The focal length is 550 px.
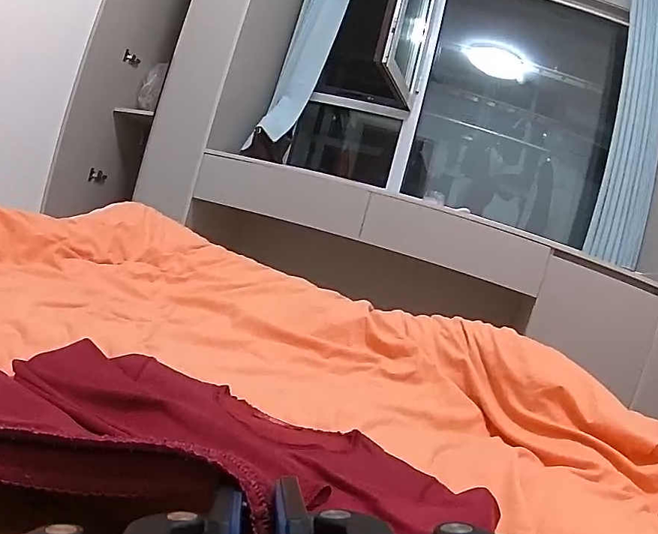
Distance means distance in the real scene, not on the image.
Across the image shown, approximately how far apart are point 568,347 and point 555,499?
1.376 metres

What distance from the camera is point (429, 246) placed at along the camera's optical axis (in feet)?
6.354

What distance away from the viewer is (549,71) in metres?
2.663

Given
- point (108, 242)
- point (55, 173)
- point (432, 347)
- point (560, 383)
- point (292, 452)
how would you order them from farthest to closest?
point (55, 173) > point (108, 242) > point (432, 347) > point (560, 383) > point (292, 452)

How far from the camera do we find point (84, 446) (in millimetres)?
143

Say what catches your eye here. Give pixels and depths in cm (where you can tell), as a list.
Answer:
- shirt (130, 414): 49.5 cm
- window (476, 130)

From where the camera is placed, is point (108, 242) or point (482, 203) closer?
point (108, 242)

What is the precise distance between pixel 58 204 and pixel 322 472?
6.657 feet

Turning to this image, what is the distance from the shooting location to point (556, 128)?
105.26 inches

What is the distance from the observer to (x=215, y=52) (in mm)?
2142

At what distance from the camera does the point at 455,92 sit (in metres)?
2.765

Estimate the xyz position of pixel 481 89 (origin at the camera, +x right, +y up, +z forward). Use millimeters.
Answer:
(804, 940, 2741)

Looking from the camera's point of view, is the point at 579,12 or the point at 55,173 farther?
the point at 579,12

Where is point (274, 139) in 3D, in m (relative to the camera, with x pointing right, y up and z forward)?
(-0.213, 0.527, 2.238)

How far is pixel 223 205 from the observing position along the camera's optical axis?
7.336 feet

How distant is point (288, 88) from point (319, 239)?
766 mm

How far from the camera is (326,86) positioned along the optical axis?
2702mm

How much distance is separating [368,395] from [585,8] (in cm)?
258.4
